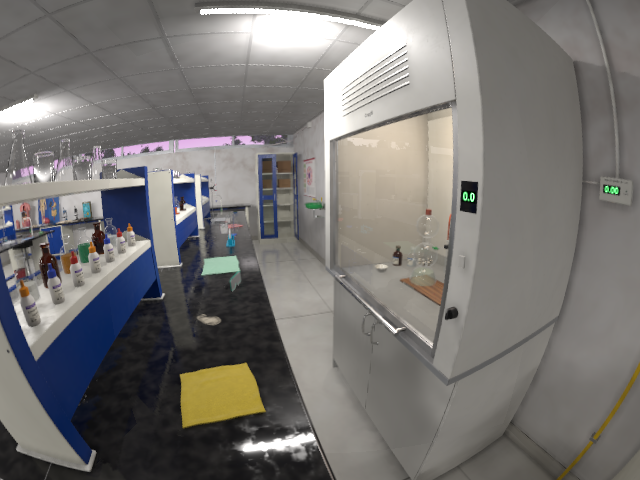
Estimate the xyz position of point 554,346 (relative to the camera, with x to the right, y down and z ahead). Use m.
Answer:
(1.177, 0.535, 0.928)

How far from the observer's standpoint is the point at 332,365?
6.694ft

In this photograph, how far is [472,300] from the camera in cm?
63.1

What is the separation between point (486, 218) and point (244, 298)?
107.6cm

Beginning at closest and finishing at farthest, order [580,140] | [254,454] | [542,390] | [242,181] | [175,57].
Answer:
[254,454] → [580,140] → [542,390] → [175,57] → [242,181]

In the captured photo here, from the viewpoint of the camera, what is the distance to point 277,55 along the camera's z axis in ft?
6.141

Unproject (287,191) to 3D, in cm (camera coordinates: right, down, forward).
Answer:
(-77.7, -115.9, 639.0)

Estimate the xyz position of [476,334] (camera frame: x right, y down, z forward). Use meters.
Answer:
(0.461, 0.279, 0.676)

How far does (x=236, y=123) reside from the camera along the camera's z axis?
14.751ft

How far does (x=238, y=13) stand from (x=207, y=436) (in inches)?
77.55

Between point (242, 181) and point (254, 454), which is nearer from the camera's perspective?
point (254, 454)

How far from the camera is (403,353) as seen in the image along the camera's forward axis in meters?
1.043

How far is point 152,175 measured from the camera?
4.964 ft

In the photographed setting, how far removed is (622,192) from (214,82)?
3.225 metres

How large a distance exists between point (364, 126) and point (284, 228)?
5.567 metres

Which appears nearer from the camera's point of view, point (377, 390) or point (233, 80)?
point (377, 390)

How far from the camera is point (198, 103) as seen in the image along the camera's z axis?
297.7 cm

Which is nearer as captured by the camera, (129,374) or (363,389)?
(129,374)

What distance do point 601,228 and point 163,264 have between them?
247.6cm

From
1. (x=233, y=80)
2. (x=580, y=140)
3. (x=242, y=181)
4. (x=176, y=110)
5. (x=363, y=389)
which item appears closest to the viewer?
(x=580, y=140)

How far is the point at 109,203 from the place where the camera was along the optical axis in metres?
1.010

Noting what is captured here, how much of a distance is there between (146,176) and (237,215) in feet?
10.244

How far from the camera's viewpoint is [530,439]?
0.924m
